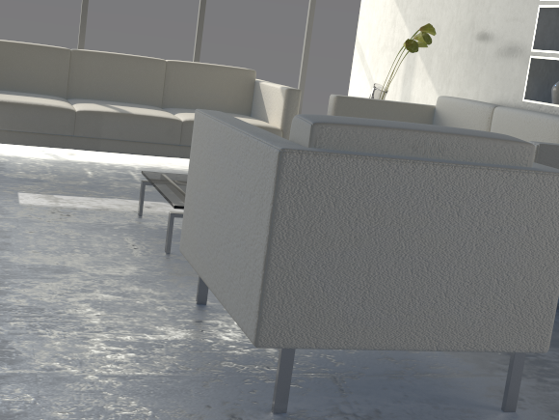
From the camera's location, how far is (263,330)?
6.09 ft

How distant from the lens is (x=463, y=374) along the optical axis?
7.71 feet

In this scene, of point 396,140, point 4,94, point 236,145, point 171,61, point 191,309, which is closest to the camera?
point 396,140

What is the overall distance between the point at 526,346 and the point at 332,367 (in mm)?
489

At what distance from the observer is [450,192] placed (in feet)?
6.33

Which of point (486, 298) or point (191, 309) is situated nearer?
point (486, 298)

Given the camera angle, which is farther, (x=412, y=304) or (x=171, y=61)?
(x=171, y=61)

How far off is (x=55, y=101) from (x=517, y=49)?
2.43m

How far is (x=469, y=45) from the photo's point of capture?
490cm

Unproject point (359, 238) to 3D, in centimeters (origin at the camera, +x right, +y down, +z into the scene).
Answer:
(17, 6, 188)

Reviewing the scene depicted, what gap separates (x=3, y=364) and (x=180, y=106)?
3.31 metres

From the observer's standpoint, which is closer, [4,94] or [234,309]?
[234,309]

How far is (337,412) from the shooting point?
198cm

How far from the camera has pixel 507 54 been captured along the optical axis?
4550 mm

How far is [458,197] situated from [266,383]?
639 mm

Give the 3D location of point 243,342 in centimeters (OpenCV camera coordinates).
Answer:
(-10, 36, 235)

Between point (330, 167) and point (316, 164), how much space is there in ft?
0.10

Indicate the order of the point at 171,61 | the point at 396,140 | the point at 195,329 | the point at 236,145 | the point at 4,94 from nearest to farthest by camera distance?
the point at 396,140, the point at 236,145, the point at 195,329, the point at 4,94, the point at 171,61

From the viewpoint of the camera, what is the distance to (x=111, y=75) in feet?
16.3

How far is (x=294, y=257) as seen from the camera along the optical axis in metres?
1.84

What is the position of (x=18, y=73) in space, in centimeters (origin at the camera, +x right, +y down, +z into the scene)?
(-149, -78, 479)

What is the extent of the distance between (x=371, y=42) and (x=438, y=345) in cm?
440

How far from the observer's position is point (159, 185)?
347 centimetres
